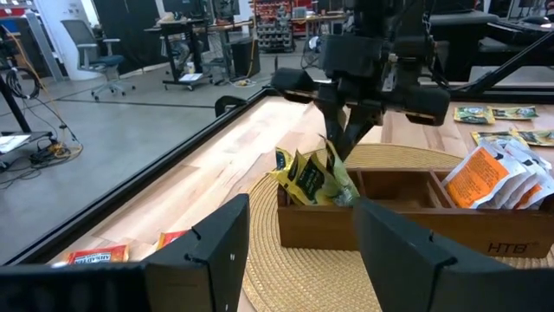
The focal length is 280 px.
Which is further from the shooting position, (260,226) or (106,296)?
(260,226)

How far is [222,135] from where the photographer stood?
0.523 metres

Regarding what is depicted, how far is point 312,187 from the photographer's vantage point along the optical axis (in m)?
0.282

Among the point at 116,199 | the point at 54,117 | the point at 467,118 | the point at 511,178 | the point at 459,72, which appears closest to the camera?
the point at 511,178

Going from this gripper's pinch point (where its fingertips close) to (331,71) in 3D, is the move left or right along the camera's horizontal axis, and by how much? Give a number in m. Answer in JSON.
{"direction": "right", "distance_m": 0.041}

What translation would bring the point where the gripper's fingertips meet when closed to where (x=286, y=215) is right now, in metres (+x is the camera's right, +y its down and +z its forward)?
(-0.004, 0.035, 0.158)

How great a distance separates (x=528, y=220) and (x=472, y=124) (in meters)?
0.321

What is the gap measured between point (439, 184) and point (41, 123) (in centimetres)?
419.6

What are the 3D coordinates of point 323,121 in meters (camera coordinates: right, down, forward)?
(0.086, -0.071, 0.547)

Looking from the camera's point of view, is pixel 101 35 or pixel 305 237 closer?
pixel 305 237

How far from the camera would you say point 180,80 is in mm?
4251

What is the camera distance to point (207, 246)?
0.213 ft

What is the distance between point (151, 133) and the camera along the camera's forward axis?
286.1 cm

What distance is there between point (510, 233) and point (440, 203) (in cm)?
5.9

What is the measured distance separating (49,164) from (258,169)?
2845 millimetres

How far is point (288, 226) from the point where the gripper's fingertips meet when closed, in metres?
0.166

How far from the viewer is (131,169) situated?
221.7cm

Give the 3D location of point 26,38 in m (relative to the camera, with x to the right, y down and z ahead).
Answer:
(-4.008, -1.893, 4.402)

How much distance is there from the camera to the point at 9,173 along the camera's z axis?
2354 millimetres

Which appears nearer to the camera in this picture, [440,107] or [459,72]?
[440,107]

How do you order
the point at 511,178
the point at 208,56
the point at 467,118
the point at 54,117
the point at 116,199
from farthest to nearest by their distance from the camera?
the point at 208,56, the point at 54,117, the point at 467,118, the point at 116,199, the point at 511,178

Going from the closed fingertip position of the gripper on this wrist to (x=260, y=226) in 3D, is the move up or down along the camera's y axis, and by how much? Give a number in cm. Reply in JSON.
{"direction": "down", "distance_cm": 5.3}

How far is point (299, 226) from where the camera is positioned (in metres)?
0.270

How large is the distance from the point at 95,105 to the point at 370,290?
462.9cm

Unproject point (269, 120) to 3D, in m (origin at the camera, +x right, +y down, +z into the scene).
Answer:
(-0.020, -0.078, 0.575)

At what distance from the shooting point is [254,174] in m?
0.388

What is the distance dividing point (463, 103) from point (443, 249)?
25.52 inches
